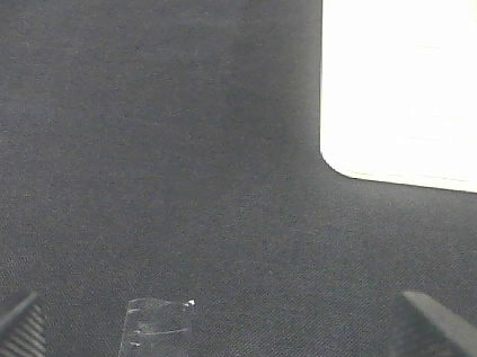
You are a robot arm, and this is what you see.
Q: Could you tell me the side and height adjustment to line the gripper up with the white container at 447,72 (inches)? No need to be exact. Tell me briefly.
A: Move 6 inches to the right and 1 inch up.
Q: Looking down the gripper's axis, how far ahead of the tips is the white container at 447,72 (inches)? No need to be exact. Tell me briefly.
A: Approx. 10 inches.
